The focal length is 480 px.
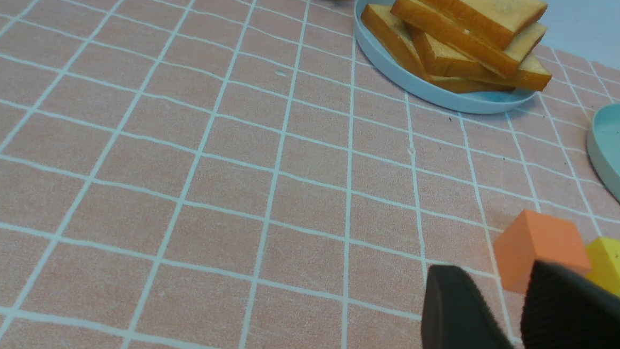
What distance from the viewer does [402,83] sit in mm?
433

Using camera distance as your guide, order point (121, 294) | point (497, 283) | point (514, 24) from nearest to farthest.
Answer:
point (121, 294) → point (497, 283) → point (514, 24)

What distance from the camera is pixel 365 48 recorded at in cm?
45.2

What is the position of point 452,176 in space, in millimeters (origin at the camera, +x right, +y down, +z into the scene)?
(115, 1, 388)

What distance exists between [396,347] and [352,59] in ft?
0.951

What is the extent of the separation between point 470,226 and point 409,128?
10.4cm

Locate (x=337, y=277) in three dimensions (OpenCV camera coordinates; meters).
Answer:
(0.017, 0.062, 0.289)

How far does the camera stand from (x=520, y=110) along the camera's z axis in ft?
1.597

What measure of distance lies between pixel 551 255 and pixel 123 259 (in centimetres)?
23.6

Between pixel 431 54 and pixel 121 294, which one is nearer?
pixel 121 294

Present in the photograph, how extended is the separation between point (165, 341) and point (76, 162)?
0.124m

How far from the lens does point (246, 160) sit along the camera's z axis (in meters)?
0.336

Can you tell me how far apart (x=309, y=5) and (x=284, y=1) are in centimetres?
3.6

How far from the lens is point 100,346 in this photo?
0.702 ft

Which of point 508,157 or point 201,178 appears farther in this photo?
point 508,157

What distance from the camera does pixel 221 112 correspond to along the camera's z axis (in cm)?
36.3

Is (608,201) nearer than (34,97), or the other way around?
(34,97)

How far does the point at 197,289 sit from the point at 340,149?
0.558 ft

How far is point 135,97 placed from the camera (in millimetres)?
341

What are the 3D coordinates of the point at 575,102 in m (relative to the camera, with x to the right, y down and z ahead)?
(0.295, -0.080, 0.538)

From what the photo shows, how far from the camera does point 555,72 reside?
0.555 meters

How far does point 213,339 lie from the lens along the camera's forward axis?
234 mm

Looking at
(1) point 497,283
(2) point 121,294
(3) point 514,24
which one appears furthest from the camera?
(3) point 514,24
